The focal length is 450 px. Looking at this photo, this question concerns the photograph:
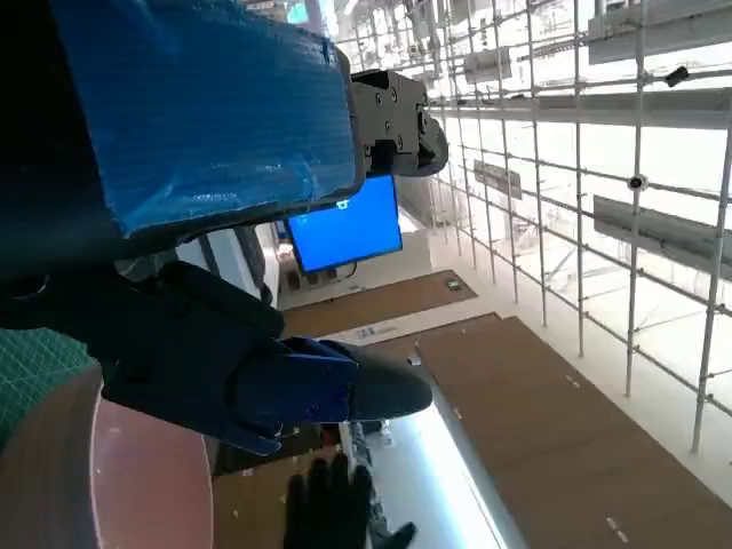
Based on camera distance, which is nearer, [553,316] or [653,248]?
[653,248]

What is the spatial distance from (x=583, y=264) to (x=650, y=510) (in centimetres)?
201.6

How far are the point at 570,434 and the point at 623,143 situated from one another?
1820 millimetres

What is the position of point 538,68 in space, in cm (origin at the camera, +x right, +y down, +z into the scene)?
(131.7, -158.9, 337.7)

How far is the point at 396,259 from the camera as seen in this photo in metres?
5.232

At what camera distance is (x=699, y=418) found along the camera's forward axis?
2.568 meters

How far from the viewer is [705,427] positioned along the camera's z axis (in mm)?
2565

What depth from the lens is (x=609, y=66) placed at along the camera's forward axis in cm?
269.8

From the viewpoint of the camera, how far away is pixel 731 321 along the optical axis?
7.989ft

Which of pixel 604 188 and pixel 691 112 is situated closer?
pixel 691 112

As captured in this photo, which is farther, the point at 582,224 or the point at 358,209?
the point at 582,224

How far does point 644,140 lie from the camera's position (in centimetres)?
262.6

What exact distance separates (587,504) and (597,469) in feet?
0.723

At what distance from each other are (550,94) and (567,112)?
265 millimetres

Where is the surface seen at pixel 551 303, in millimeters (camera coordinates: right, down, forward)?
(1670, 234, 3988)

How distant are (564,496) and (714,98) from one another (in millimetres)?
1993

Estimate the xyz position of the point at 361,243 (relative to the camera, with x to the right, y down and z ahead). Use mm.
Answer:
(-8, -110, 1443)

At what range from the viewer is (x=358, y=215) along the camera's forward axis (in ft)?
4.558

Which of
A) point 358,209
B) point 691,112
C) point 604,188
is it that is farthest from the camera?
point 604,188

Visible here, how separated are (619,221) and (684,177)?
1.912ft

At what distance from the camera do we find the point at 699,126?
7.013 feet

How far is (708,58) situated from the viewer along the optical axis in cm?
213.3

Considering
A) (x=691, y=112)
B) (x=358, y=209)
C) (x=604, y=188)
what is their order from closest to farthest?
(x=358, y=209) < (x=691, y=112) < (x=604, y=188)
